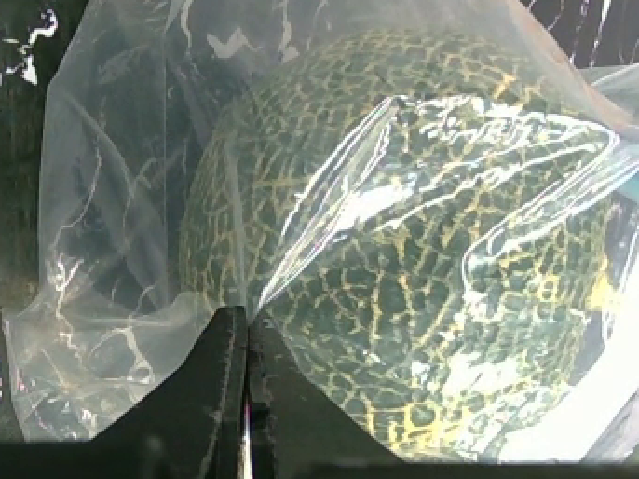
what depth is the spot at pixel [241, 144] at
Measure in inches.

6.8

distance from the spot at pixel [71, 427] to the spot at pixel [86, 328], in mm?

28

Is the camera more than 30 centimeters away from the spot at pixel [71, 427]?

No.

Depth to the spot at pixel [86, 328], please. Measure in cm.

19.9

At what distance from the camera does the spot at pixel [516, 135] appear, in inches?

6.2

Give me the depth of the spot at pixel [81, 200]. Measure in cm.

19.2

